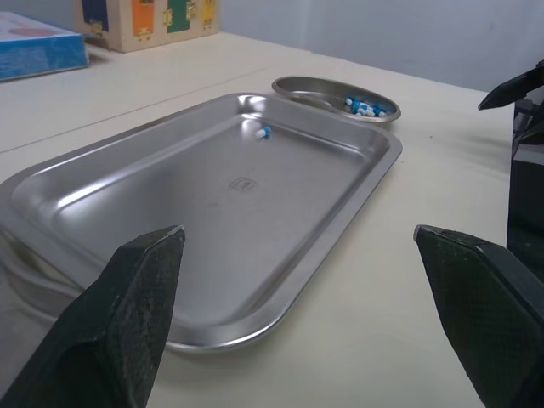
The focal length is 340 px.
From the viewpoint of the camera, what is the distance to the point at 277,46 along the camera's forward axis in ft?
2.48

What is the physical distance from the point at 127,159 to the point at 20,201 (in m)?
0.09

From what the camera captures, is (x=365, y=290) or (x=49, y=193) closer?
(x=365, y=290)

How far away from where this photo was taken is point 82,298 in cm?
6.2

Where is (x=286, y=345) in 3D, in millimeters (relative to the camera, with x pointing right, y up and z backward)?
(7, -70, -169)

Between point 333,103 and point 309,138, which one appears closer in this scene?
point 309,138

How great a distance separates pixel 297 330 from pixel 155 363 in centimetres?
11.2

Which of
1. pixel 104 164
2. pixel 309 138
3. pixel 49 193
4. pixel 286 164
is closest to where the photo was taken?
pixel 49 193

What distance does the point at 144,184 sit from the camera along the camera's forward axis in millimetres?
273

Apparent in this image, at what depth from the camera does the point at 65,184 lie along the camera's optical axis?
247mm

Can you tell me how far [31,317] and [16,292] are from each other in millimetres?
17

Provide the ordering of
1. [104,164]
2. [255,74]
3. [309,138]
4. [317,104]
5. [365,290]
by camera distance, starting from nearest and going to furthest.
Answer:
[365,290]
[104,164]
[309,138]
[317,104]
[255,74]

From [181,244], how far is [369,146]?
11.26 inches

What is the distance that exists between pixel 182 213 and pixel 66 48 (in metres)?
0.40

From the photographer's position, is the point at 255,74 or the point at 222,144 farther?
the point at 255,74

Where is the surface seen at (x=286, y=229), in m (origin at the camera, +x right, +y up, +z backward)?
(0.011, -0.018, -0.243)

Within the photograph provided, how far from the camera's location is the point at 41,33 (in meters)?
0.46

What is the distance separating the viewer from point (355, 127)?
355 mm

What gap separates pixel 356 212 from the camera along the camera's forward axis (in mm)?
233

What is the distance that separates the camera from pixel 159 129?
1.035 feet

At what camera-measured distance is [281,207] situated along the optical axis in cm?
26.4

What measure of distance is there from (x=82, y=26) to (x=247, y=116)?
17.74 inches

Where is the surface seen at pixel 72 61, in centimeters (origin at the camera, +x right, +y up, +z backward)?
(-29.1, 21.0, -48.7)
